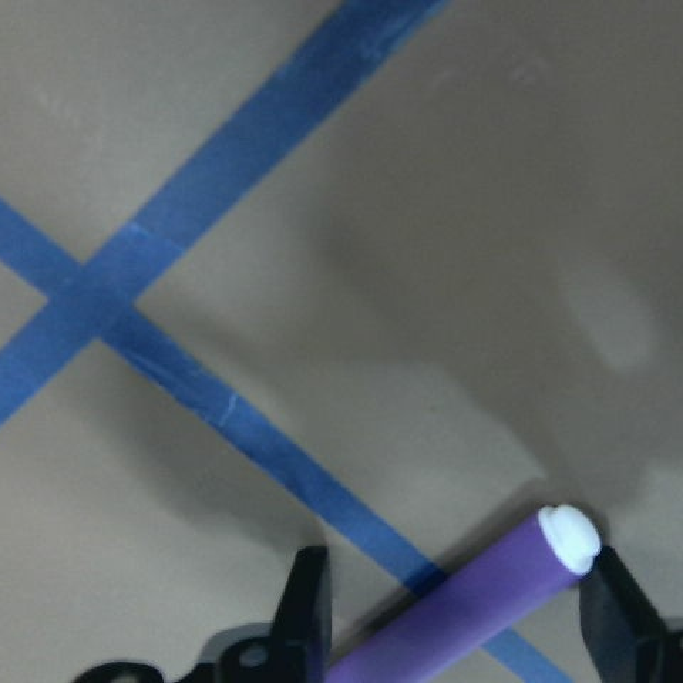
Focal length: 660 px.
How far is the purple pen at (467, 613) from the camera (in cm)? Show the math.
Physical size: about 1.5 cm
Edges: (444, 583), (486, 639)
Apparent size = sqrt((486 - 444)^2 + (639 - 583)^2) = 70 px
Distance = focal length * physical size / apparent size = 660 * 1.5 / 70 = 14.1 cm
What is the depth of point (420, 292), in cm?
11.9
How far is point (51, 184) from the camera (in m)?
0.109
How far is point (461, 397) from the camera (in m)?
0.131
